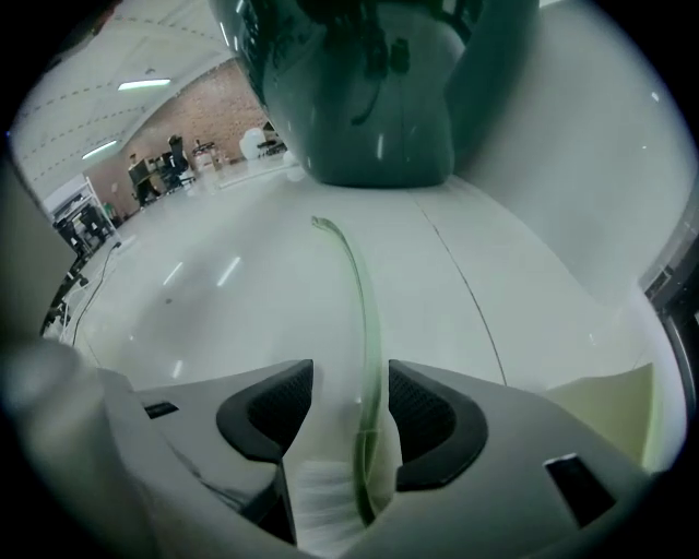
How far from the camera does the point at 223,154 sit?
3351mm

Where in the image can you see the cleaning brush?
[360, 295]

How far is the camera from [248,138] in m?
2.725

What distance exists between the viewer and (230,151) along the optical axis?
134.72 inches
